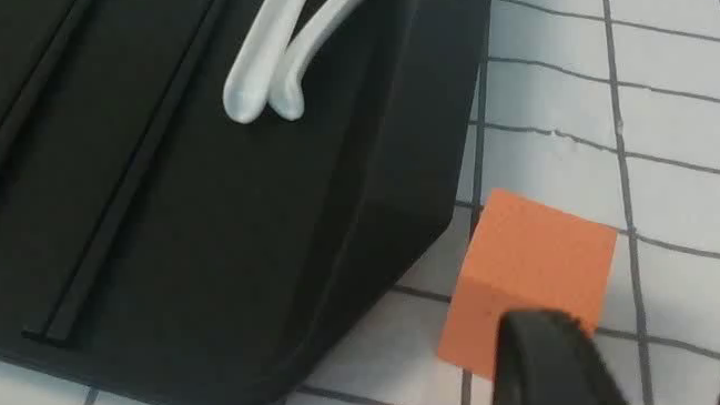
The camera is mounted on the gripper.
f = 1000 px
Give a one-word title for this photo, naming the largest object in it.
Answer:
Tray
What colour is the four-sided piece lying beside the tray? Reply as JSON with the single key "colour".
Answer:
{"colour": "orange"}
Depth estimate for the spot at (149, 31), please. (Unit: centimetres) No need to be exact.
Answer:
~32 cm
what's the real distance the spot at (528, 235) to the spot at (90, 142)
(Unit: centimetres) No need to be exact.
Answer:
~12 cm
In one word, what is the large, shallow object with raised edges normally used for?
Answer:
Carrying
